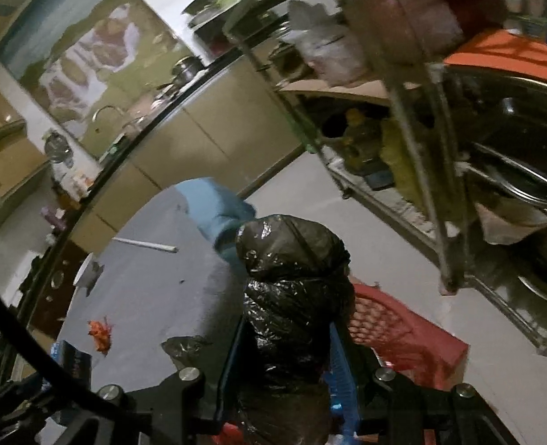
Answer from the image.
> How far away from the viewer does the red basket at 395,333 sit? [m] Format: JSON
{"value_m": 0.239}
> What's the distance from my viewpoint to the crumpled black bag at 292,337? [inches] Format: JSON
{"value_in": 4.0}
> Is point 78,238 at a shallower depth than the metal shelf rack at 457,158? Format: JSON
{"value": false}
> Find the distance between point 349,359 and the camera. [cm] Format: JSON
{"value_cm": 8.3}
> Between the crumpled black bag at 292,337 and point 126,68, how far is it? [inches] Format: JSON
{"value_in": 89.2}
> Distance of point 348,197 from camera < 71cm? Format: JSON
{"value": false}
